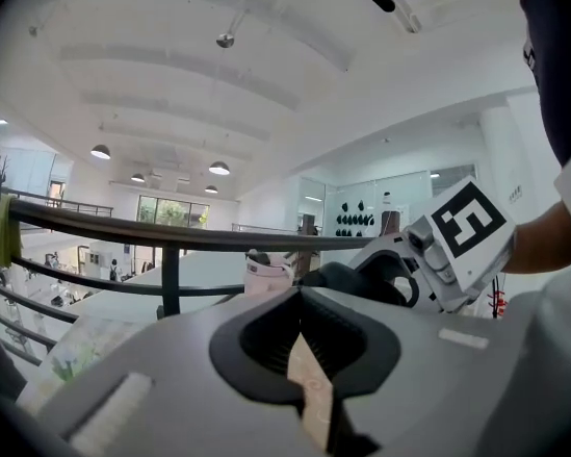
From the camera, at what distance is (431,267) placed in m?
0.112

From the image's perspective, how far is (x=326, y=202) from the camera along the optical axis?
4451mm

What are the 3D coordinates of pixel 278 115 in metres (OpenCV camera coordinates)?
(-0.233, -2.818, 3.342)

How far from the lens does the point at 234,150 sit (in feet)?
16.583

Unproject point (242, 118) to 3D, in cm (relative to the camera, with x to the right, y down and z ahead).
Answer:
(-118.9, -287.9, 352.8)

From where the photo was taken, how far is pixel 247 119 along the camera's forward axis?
11.713 ft

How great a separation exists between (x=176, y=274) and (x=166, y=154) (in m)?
6.791

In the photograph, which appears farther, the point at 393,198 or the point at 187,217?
the point at 187,217

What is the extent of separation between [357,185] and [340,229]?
4.409 feet

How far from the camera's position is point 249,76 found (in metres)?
2.212

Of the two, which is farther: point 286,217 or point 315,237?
point 286,217

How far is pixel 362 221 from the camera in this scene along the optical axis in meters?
3.771

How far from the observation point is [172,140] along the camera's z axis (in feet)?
13.555

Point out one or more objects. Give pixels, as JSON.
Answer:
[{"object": "case", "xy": [335, 279]}]

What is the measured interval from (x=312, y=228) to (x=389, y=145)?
2.813m

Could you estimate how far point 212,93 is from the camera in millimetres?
2606

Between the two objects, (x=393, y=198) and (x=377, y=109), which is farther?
(x=393, y=198)

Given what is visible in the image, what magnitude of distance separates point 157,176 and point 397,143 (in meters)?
8.260
